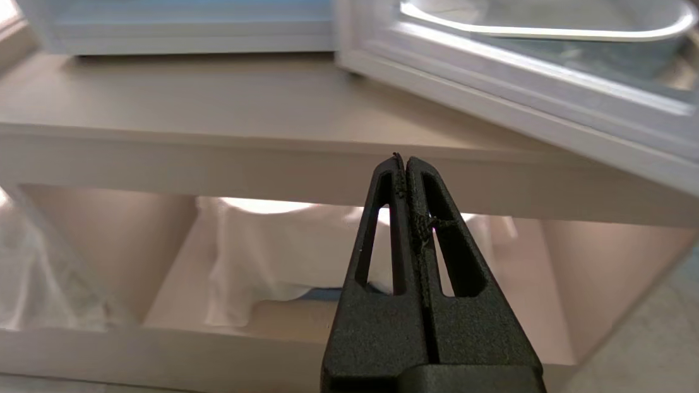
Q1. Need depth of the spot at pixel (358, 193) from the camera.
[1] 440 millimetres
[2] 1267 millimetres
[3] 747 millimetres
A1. 1

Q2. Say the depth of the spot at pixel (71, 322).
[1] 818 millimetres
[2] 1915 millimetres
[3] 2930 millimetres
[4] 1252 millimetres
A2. 1

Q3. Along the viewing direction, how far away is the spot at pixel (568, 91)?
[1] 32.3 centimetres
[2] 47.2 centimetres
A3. 1

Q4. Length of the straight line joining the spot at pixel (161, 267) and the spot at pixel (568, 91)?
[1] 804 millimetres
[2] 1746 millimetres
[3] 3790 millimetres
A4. 1

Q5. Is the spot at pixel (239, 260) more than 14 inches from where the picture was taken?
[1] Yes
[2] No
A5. 1

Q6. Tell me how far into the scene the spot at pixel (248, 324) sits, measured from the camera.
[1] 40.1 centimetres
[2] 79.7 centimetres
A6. 2

